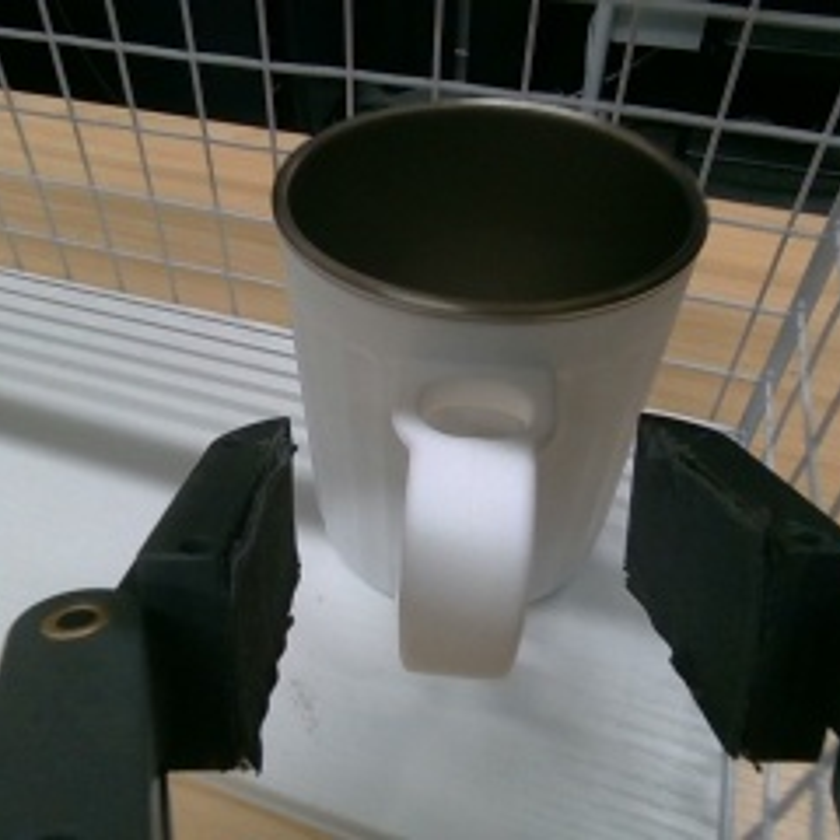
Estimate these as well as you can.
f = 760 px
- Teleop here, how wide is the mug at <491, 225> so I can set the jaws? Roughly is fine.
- Around 0.07 m
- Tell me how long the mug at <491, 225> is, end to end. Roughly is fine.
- Around 0.12 m
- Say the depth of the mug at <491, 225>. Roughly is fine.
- Around 0.20 m
